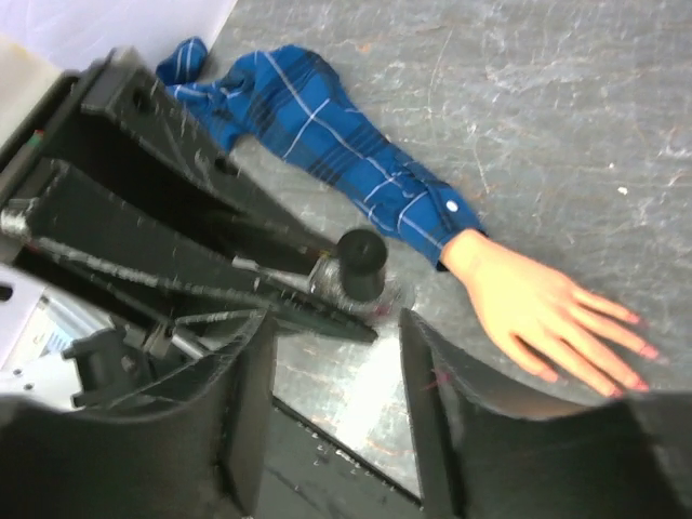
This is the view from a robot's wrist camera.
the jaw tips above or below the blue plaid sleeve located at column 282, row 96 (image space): below
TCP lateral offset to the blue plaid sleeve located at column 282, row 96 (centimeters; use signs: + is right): -7
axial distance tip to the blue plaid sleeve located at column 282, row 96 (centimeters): 39
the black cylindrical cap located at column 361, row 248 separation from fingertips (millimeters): 40
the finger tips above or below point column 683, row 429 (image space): above
